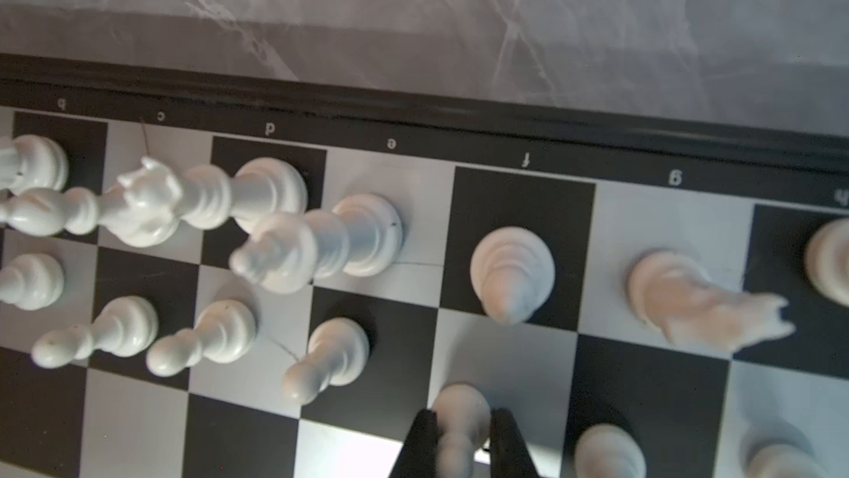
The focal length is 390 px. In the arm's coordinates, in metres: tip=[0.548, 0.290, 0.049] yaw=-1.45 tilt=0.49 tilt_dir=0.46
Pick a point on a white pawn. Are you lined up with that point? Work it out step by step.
White pawn: pixel (459, 412)
Spot straight below the gripper: (458, 429)
Gap right in the image ~ 0.000 m
Gap up in the image ~ 0.004 m
Image right, in the arm's axes = (cos(yaw), sin(yaw)) = (cos(-1.45), sin(-1.45)) = (0.121, -0.993)
Image up, in the arm's axes = (-sin(yaw), cos(yaw)) = (0.993, 0.121)
Move = gap right * image right + gap up * image up = 0.000 * (0.121, -0.993) + 0.004 * (0.993, 0.121) = (0.004, 0.000) m
Target = tip + move = (0.548, 0.290) + (0.004, 0.000) = (0.552, 0.290) m
Distance to move = sqrt(0.004**2 + 0.000**2) = 0.004 m
Lined up (within 0.02 m)? 0.004 < 0.02, so yes
